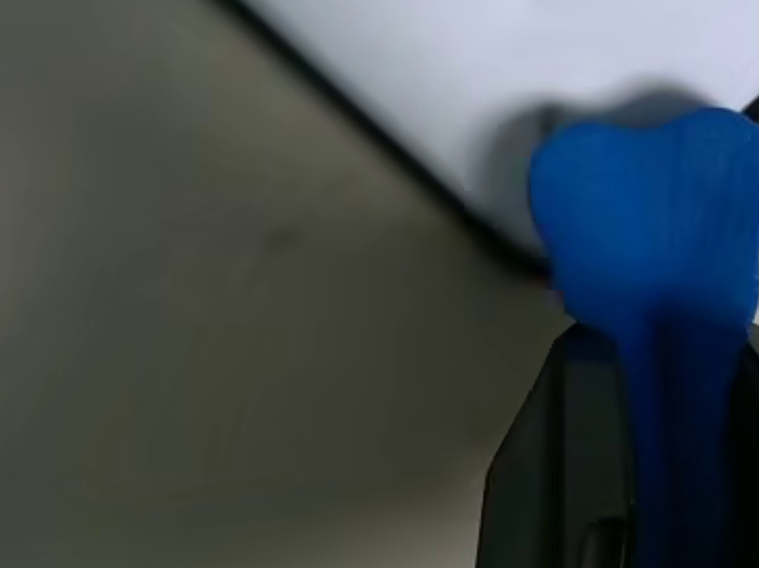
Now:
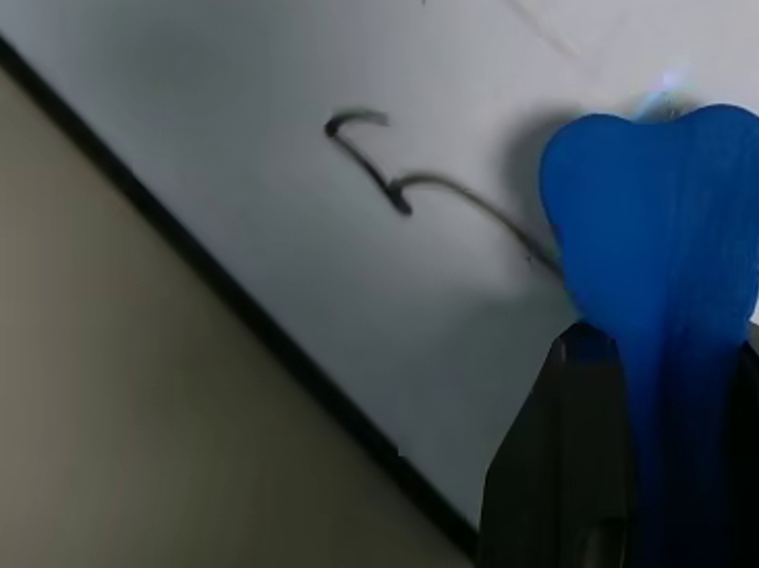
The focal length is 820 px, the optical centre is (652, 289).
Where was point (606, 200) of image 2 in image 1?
moved
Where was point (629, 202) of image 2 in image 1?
moved
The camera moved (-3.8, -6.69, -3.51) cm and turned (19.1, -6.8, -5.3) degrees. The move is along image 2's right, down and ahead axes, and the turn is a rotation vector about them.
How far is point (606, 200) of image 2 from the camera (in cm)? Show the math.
Same point in image 1: it moved, so can't triangulate
Depth by eye: about 12.2 cm
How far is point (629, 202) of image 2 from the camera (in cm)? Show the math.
Same point in image 1: it moved, so can't triangulate
Depth by eye: about 12.2 cm
